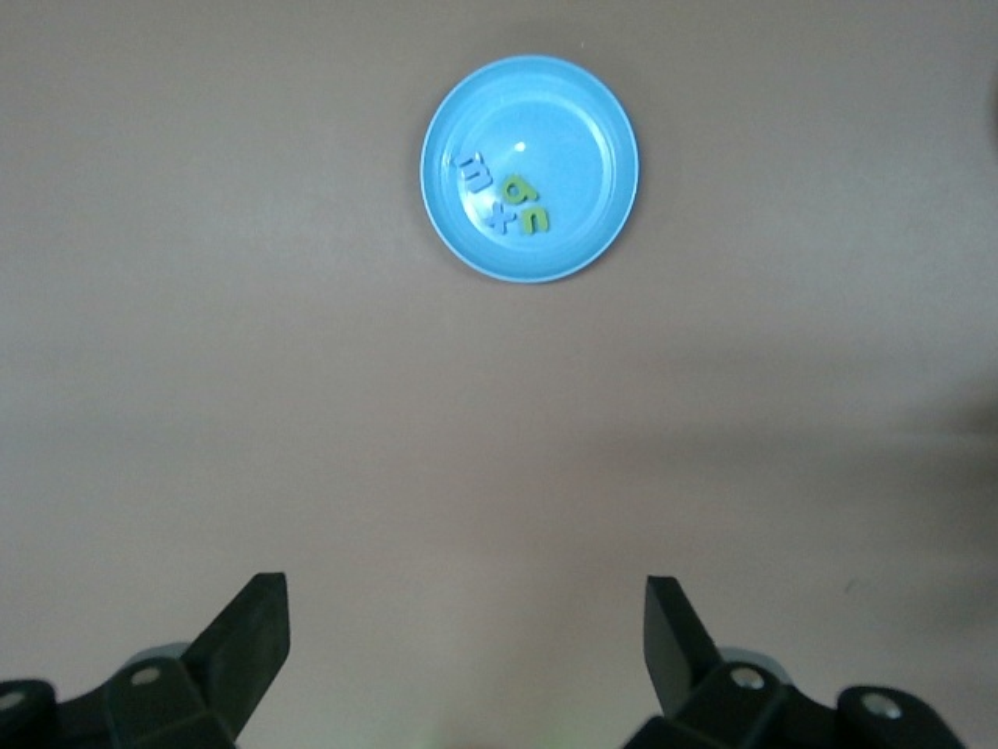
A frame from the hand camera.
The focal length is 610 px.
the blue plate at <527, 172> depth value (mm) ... 571
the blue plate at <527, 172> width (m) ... 0.199
